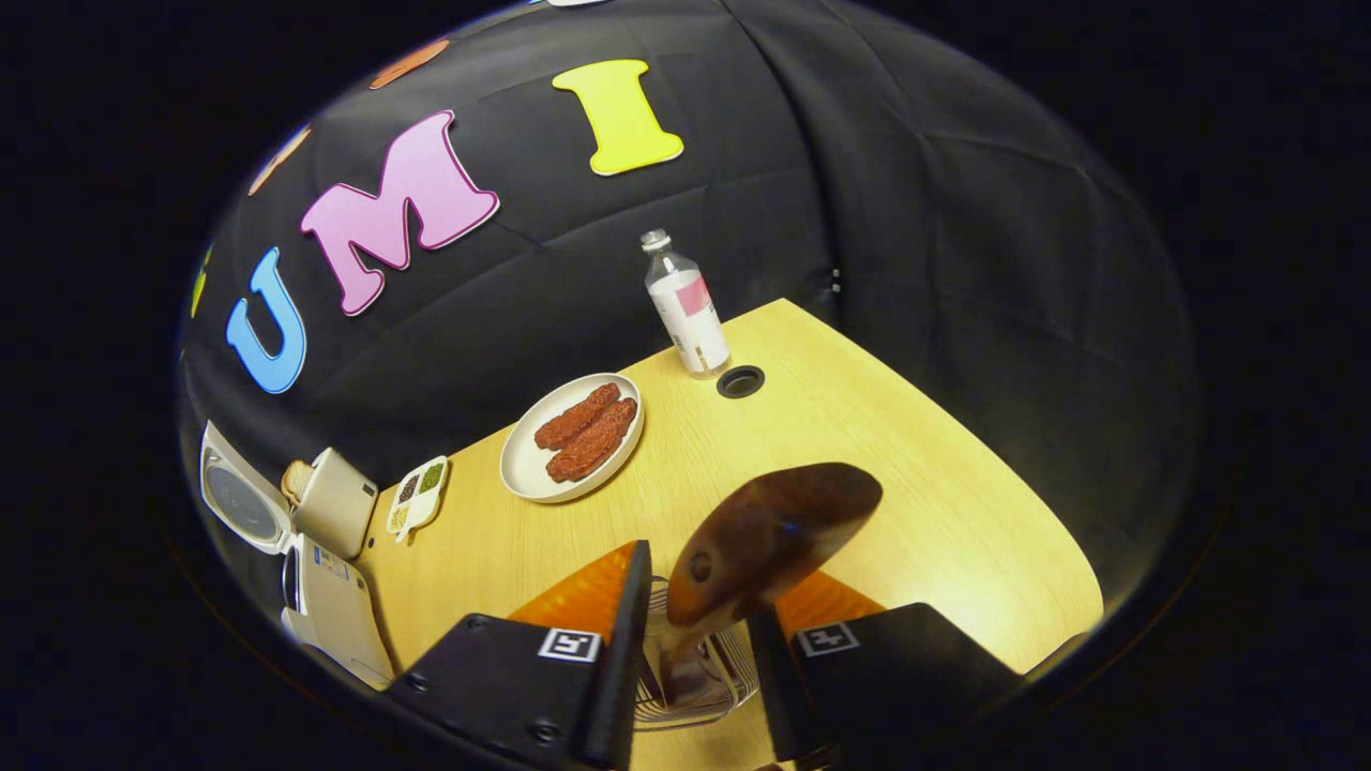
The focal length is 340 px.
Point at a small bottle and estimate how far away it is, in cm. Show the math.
Location: (678, 292)
Edge pixels: (660, 314), (708, 292)
Size in pixels = sqrt((708 - 660)^2 + (314 - 292)^2) = 53 px
Physical size ≈ 6.0 cm
Distance from the camera = focal length * physical size / size in pixels = 340 * 6.0 / 53 = 38.5 cm
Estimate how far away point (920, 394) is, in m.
0.275
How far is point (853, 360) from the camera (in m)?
0.350
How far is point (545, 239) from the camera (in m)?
0.480
